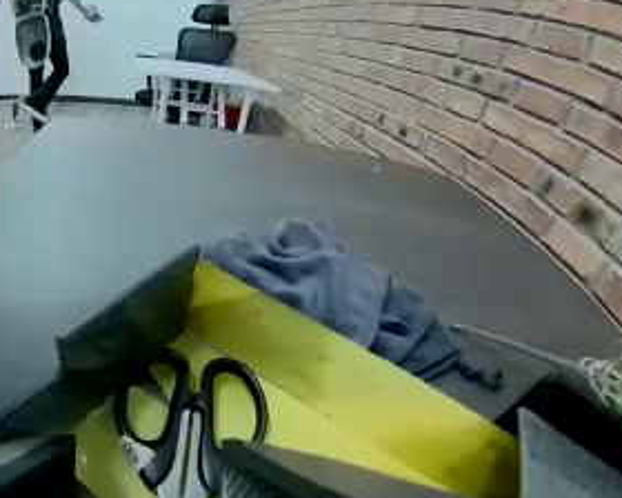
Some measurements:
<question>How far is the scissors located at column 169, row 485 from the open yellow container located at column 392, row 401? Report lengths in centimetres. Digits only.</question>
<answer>10.1</answer>
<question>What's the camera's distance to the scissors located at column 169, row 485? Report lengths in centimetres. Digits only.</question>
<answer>9.8</answer>
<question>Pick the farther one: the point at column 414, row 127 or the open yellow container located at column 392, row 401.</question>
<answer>point at column 414, row 127</answer>
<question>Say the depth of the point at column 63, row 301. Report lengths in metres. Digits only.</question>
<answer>0.150</answer>
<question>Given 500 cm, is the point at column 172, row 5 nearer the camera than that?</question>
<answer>yes</answer>
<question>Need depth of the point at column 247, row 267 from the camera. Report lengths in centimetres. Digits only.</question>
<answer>20.1</answer>
